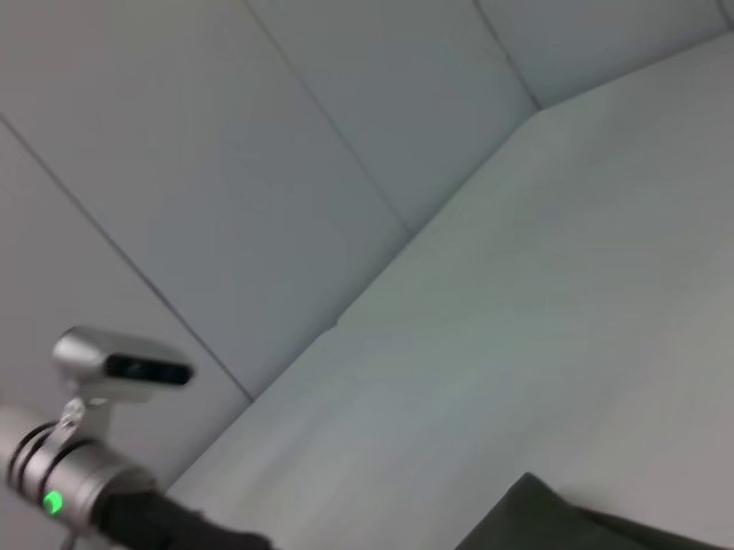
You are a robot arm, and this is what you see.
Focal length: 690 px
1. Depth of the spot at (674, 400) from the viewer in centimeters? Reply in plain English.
Relative to the camera, the spot at (674, 400) sits at a depth of 45.0 cm.
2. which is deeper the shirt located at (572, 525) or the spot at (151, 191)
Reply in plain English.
When the shirt located at (572, 525) and the spot at (151, 191) are compared by camera distance, the farther is the spot at (151, 191).
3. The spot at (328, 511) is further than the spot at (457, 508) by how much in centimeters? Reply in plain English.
With the spot at (457, 508) set to zero depth, the spot at (328, 511) sits at 10.9 cm.
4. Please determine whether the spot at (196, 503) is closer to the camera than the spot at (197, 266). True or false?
True.
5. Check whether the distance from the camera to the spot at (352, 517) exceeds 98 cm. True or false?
False.
